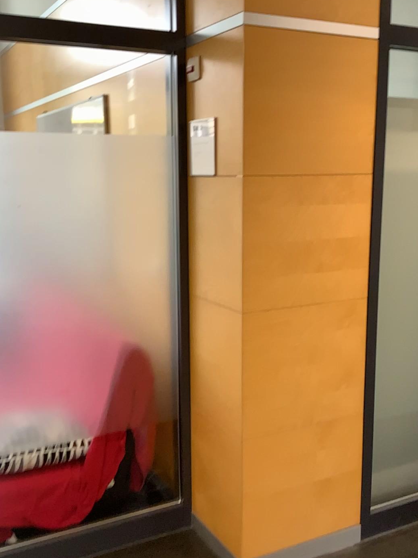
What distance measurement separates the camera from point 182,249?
275 cm

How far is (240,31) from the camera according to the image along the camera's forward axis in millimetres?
2208

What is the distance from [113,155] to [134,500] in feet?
5.04

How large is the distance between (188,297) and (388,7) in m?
1.42

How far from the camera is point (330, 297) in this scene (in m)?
2.55

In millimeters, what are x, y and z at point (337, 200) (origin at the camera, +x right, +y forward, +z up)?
(497, 2494, 303)

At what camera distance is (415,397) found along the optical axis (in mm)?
3017

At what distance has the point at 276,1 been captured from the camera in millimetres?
2230

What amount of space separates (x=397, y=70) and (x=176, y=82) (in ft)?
3.31

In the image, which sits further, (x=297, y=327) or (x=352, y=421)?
(x=352, y=421)

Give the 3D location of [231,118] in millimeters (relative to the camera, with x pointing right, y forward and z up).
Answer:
(80, 2327, 578)

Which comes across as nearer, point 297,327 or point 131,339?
point 297,327

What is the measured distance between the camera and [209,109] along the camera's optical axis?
242 centimetres

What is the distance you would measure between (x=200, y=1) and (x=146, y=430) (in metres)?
1.79

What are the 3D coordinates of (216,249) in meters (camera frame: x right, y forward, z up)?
(0.03, 2.48, 0.11)

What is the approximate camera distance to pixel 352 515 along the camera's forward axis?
2772mm

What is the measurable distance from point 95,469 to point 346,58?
1.97 m

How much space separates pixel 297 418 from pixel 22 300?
46.1 inches

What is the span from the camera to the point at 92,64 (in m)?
3.72

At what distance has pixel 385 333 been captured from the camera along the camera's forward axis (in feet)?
9.53
